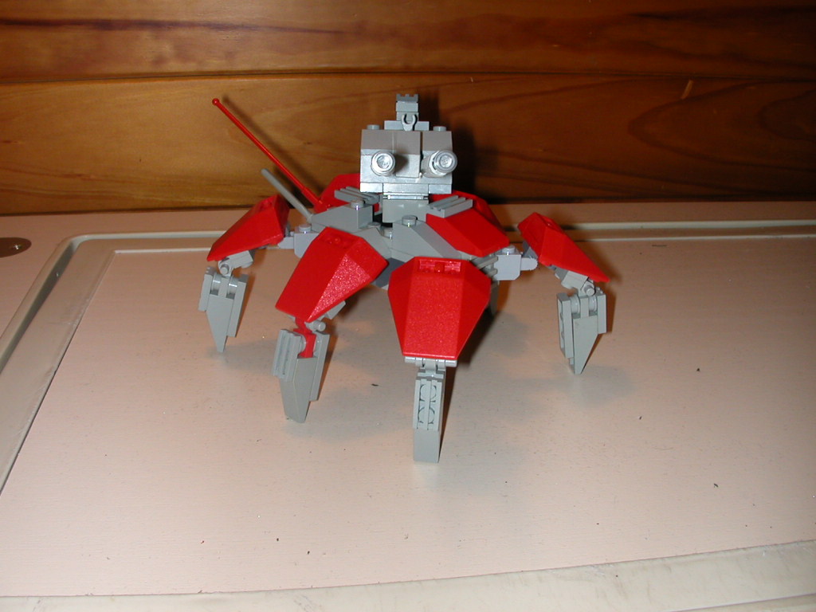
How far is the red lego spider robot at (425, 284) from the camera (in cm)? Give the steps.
Edge pixels: (202, 284), (608, 282)
True size ≈ 14.5 cm
Size in the image = sqrt((608 - 202)^2 + (284 - 282)^2) = 406 px
Focal length ≈ 870 px
Distance = focal length * true size / size in the image = 870 * 14.5 / 406 = 31.1 cm
